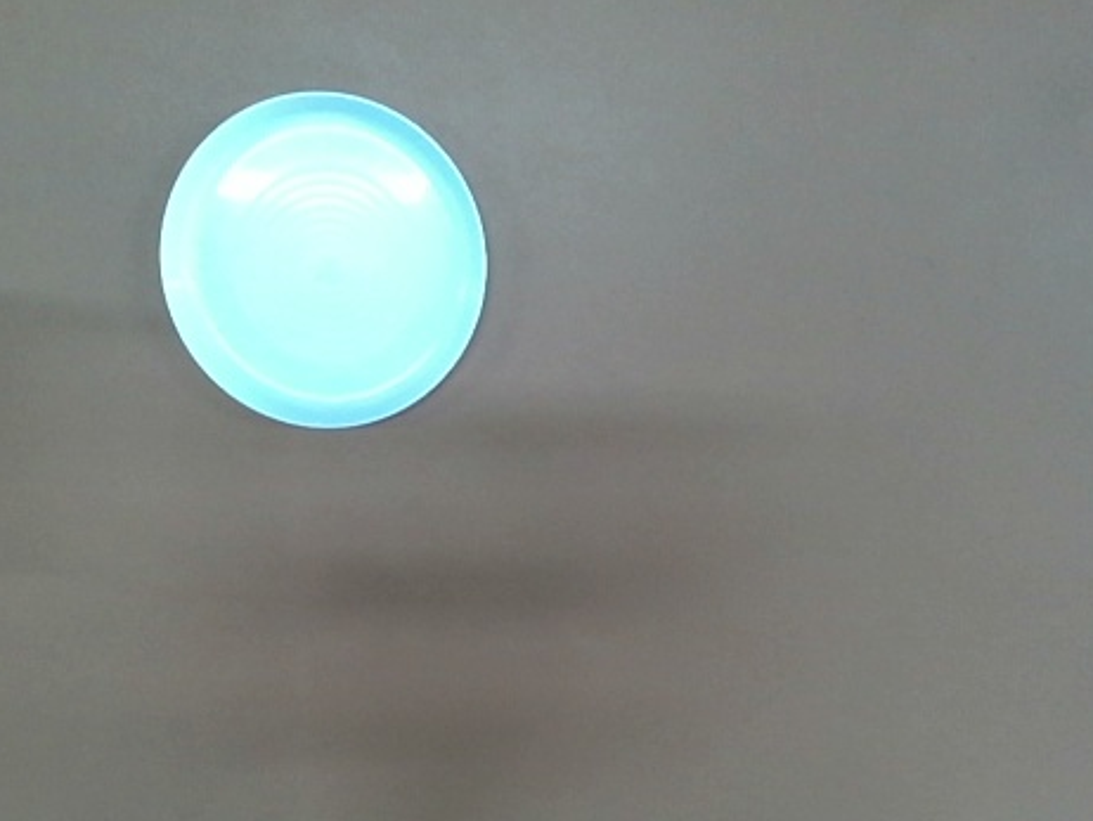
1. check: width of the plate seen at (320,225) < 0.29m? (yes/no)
yes
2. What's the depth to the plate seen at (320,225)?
53.0cm
